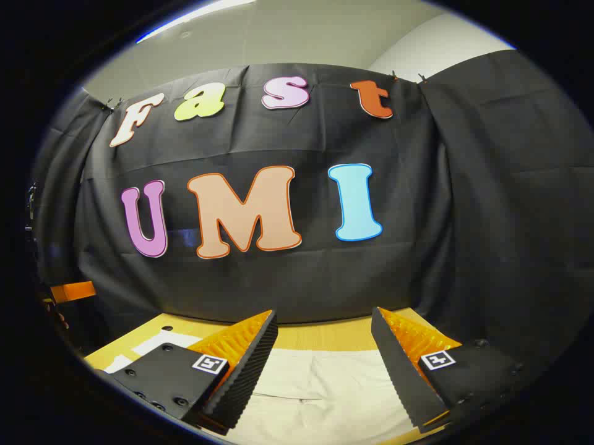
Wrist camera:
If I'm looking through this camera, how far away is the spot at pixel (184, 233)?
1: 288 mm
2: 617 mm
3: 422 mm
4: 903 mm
2

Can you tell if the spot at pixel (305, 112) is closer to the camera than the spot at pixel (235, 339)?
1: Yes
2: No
2

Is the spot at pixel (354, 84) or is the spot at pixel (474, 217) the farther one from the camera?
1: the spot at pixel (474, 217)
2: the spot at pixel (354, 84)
2

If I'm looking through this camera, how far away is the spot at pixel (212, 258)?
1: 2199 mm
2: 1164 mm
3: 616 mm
3

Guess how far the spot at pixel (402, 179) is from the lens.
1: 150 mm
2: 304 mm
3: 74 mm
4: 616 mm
4

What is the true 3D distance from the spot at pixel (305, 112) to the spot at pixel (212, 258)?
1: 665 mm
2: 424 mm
1

